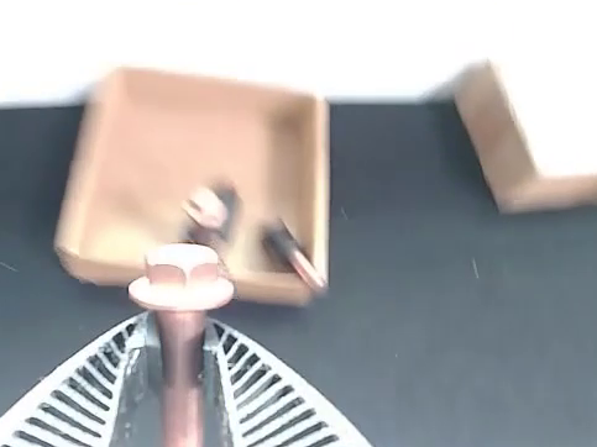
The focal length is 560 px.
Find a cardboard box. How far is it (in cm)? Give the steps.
Position in the image: (518, 130)
Endpoints: (515, 67), (570, 205)
Apparent size = sqrt((570 - 515)^2 + (205 - 67)^2) = 149 px
True size: about 13.3 cm
Distance from the camera = focal length * true size / apparent size = 560 * 13.3 / 149 = 50.0 cm
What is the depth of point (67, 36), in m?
0.445
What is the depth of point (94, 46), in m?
0.455
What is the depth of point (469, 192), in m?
0.480
